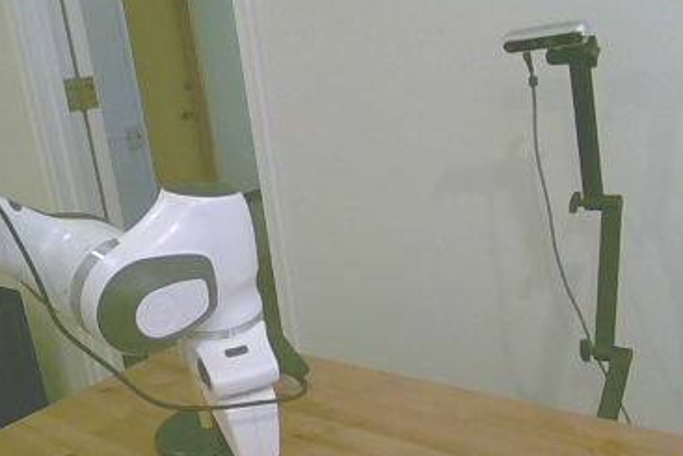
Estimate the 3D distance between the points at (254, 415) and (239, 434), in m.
0.021
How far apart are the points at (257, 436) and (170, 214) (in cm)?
21.3
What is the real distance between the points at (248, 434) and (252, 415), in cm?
1.7
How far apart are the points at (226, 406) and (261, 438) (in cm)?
4.4
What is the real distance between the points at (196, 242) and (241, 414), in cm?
15.8
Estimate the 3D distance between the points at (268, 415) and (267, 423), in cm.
0.7
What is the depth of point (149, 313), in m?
0.600
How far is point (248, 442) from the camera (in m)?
0.660
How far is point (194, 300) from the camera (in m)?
0.623
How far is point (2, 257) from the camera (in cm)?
63.2
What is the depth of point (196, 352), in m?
0.679
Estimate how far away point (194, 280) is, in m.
0.618
